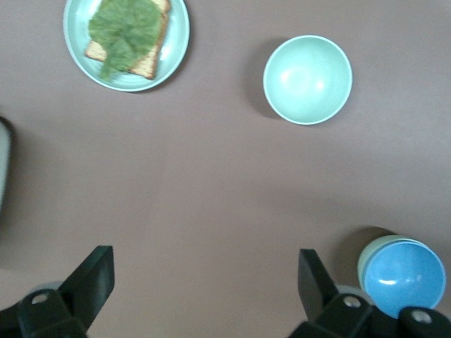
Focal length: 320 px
Mirror this picture across its vertical midline: is the bowl @ (x=307, y=74) now left or right of centre?
(a) left (b) right
a
Which side should I shove the bowl @ (x=307, y=74) from, left or right, so it slides out of the frame across the more distant side edge?
(a) right (b) left
a
